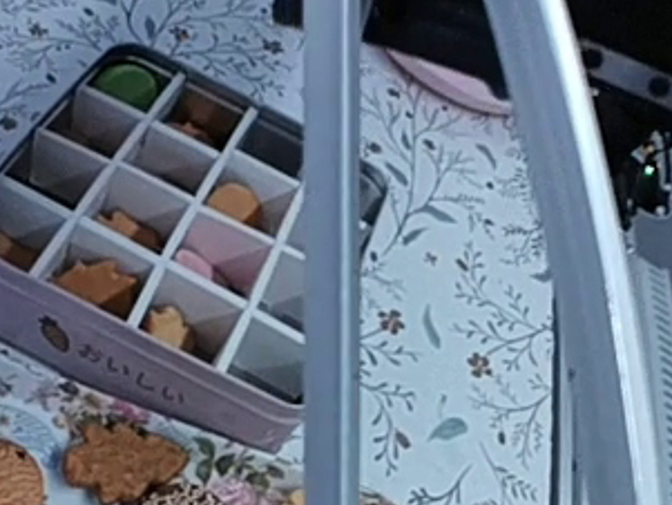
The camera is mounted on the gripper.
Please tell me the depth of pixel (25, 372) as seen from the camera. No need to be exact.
It's 0.31 m away.

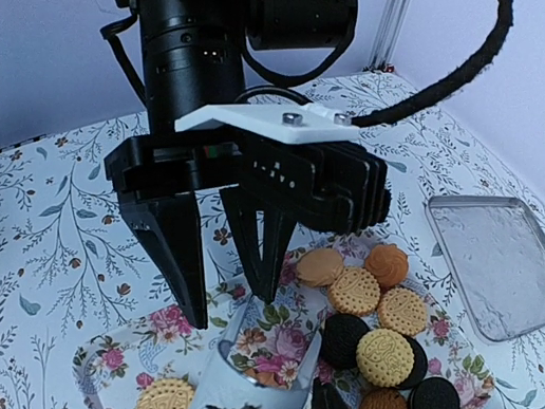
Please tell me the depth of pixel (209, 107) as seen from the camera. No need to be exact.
It's 0.14 m away.

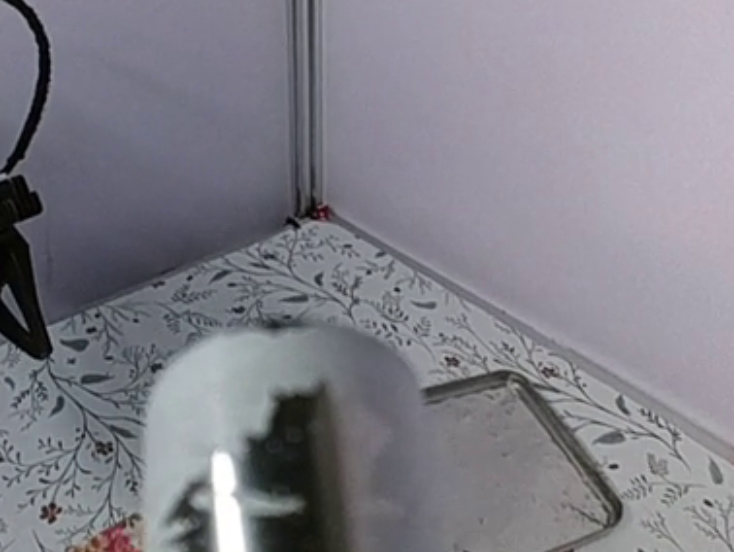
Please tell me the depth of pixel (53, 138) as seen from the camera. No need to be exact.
It's 0.62 m away.

